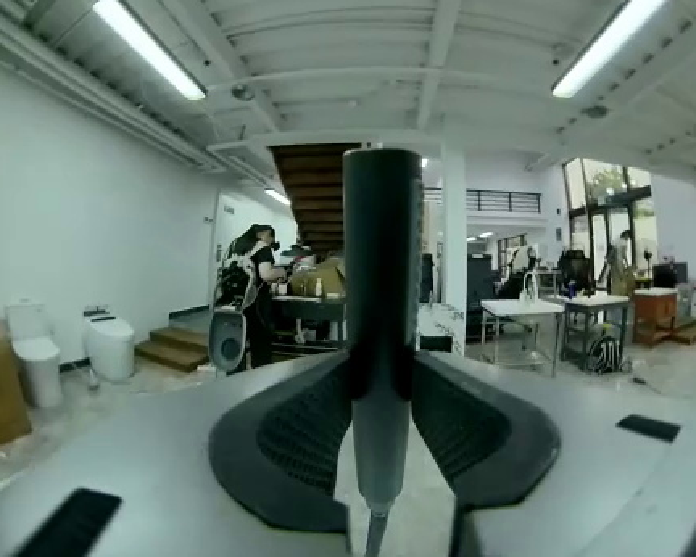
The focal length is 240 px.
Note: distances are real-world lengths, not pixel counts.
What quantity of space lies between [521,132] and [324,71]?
2.380 m

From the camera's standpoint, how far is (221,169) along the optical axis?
10.724ft

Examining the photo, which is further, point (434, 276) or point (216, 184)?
point (216, 184)

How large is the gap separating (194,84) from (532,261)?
13.757 ft

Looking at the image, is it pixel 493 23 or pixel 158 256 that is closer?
pixel 493 23

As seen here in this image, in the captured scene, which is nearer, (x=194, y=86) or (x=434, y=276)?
(x=194, y=86)

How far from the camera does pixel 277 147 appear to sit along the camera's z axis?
2.952 m

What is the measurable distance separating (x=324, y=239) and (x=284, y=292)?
82.93 inches

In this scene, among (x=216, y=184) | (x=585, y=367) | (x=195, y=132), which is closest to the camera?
(x=585, y=367)

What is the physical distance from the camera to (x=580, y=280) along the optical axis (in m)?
2.813

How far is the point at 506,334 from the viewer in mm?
2742

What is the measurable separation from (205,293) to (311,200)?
7.791 feet

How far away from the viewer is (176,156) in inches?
107.44

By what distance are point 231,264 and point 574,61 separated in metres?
2.924

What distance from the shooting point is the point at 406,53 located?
139.5cm

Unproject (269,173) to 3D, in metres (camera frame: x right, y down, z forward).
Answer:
(-1.450, -1.856, 4.048)

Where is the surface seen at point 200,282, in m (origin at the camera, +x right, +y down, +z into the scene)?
(-2.407, 0.123, 3.759)

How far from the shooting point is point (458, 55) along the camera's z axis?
4.302 ft

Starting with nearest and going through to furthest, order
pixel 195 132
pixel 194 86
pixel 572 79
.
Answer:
pixel 572 79 → pixel 194 86 → pixel 195 132

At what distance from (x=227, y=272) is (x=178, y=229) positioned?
85.08 inches

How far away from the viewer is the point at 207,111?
7.141 feet

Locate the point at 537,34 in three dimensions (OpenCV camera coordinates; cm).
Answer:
(133.0, -171.6, 87.3)

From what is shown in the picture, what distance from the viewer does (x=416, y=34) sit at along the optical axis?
118.6 cm
